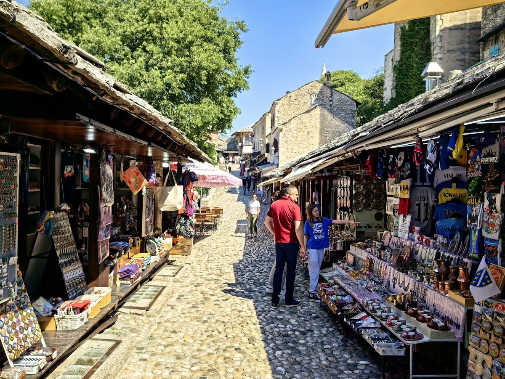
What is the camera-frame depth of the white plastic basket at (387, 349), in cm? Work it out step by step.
Edges: (374, 348), (405, 348)
True size parallel to the image plane ≈ 37.5 cm
Size in pixels = 405 - 374 = 31 px
Focal length ≈ 360 px
Depth = focal length · true size / size in pixels = 360 · 37.5 / 31 = 435.5 cm
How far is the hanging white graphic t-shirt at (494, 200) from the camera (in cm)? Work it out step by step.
Edges: (501, 185), (501, 212)
True size parallel to the image plane ≈ 33.2 cm
Size in pixels = 212 - 185 = 27 px
Depth = focal length · true size / size in pixels = 360 · 33.2 / 27 = 442.7 cm
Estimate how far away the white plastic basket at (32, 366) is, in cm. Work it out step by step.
Edges: (13, 363), (46, 363)
True size parallel to the image plane ≈ 33.1 cm
Size in pixels = 46 - 13 = 33 px
Depth = focal length · true size / size in pixels = 360 · 33.1 / 33 = 361.1 cm
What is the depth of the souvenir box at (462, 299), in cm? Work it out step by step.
Edges: (449, 298), (473, 298)
True size parallel to the image plane ≈ 28.9 cm
Size in pixels = 473 - 449 = 24 px
Depth = focal length · true size / size in pixels = 360 · 28.9 / 24 = 433.5 cm
